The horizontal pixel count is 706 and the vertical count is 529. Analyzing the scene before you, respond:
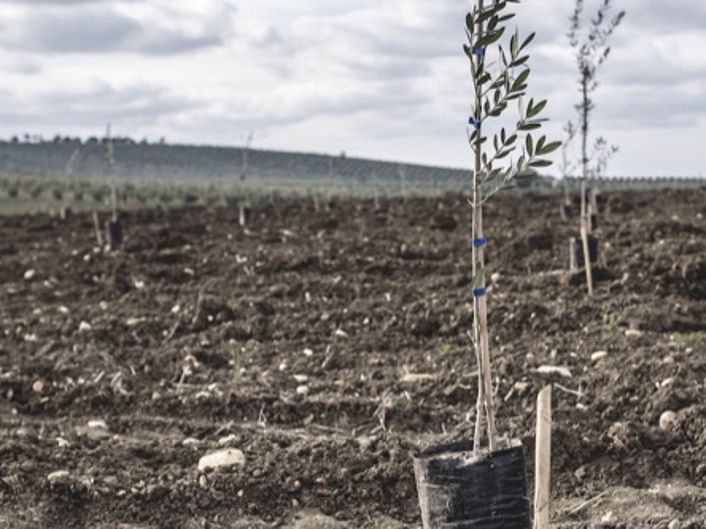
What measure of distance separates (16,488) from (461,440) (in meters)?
2.24

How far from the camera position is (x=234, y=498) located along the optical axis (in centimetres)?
559

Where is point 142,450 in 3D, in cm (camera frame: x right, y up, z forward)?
(-106, -94, 634)

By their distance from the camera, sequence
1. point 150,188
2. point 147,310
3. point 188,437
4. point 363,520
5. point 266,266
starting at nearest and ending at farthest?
point 363,520
point 188,437
point 147,310
point 266,266
point 150,188

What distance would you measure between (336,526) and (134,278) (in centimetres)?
813

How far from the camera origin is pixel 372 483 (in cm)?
559

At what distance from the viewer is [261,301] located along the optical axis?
10744mm

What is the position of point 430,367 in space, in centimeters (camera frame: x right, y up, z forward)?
(50, -68, 803)

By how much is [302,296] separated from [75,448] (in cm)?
506

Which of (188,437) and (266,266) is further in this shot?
(266,266)

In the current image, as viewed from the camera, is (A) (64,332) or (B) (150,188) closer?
(A) (64,332)

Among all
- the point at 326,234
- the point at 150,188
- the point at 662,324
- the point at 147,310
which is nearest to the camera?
the point at 662,324

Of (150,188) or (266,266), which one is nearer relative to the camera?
(266,266)

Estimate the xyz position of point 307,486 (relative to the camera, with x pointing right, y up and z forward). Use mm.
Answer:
(-204, -1013, 5624)

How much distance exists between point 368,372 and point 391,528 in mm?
2999

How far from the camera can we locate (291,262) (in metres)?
13.3

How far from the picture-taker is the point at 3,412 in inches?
300

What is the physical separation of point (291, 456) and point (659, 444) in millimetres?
1752

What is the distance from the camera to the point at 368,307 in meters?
10.3

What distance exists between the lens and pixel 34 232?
21.4 meters

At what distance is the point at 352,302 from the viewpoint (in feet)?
35.0

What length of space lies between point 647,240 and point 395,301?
16.3ft

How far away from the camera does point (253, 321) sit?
9.90 metres
